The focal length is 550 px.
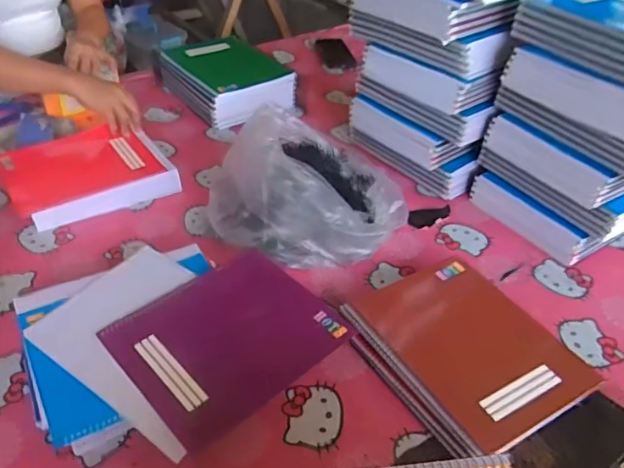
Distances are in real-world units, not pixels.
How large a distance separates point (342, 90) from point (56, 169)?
2.289ft

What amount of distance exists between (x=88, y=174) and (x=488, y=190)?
73.0 cm

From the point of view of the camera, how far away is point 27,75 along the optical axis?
1.00 meters

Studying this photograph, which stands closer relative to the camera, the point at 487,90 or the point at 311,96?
the point at 487,90

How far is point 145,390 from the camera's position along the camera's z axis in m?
0.61

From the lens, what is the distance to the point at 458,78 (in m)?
0.89

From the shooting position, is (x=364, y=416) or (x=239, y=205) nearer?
(x=364, y=416)

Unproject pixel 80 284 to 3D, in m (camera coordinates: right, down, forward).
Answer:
(-0.310, 0.067, 0.715)

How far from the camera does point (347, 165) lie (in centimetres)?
94.0

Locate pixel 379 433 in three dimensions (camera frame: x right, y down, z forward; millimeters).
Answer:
(80, 240, 665)

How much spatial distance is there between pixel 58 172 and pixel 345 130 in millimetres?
585

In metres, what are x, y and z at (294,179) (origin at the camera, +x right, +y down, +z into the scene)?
(-0.026, -0.078, 0.782)

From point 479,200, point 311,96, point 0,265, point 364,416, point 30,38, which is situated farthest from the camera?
point 311,96

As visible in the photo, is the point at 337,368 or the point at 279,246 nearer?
the point at 337,368

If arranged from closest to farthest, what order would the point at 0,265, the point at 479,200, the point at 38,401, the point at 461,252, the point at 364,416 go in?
the point at 38,401 < the point at 364,416 < the point at 0,265 < the point at 461,252 < the point at 479,200

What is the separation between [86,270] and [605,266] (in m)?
0.83

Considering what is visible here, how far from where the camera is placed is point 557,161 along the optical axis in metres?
0.89

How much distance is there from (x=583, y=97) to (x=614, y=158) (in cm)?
9.7

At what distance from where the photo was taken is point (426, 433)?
0.66m

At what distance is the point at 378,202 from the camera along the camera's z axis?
2.890 ft

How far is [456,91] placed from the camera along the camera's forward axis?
0.90m

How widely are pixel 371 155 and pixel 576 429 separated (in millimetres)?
615

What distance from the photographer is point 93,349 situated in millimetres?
626
